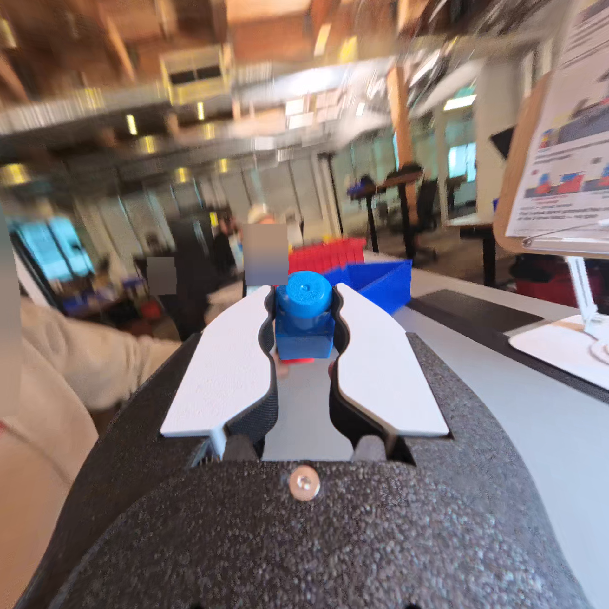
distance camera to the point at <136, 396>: 0.07 m
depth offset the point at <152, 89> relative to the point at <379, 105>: -1.89 m
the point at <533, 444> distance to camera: 0.25 m
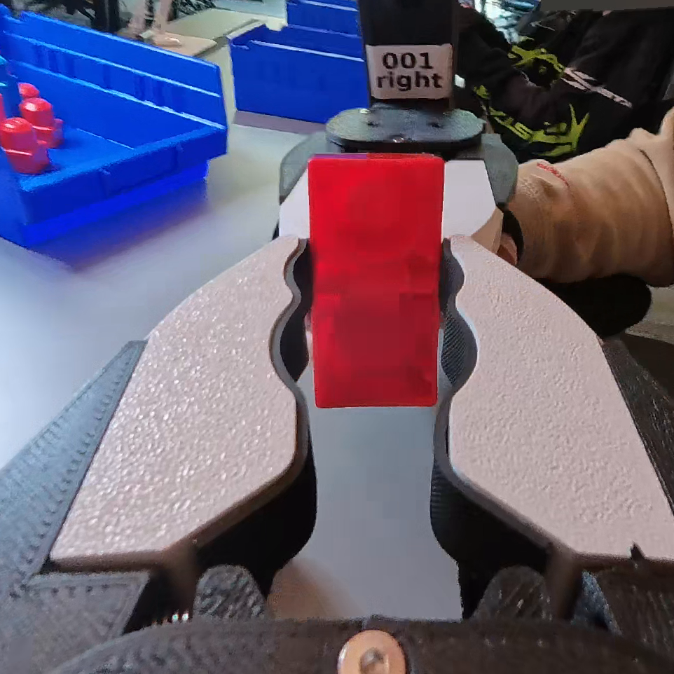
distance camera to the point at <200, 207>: 0.49 m
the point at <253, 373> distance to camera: 0.09 m
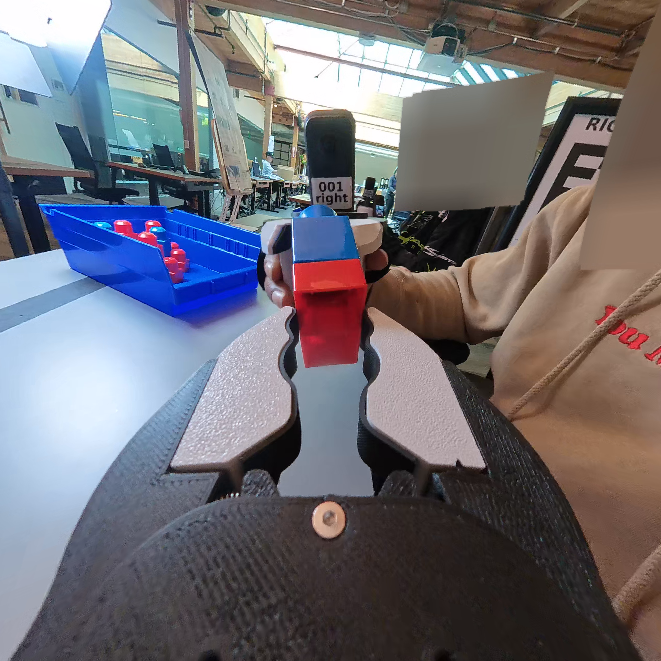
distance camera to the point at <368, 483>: 0.23 m
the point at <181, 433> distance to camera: 0.07 m
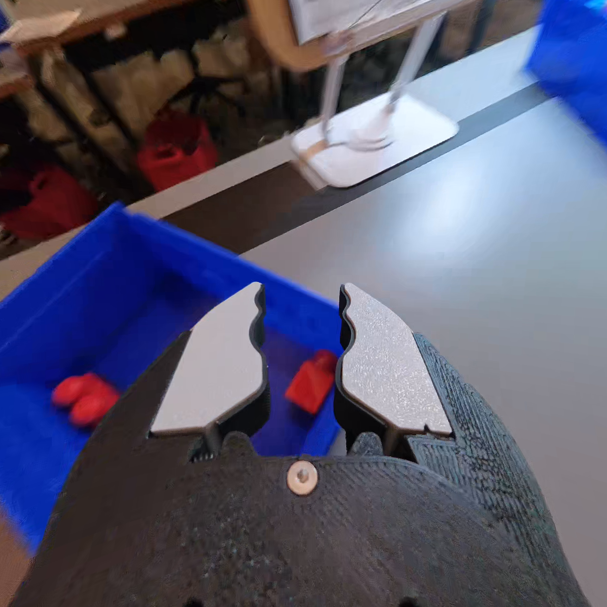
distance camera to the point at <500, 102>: 0.42 m
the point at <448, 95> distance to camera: 0.45 m
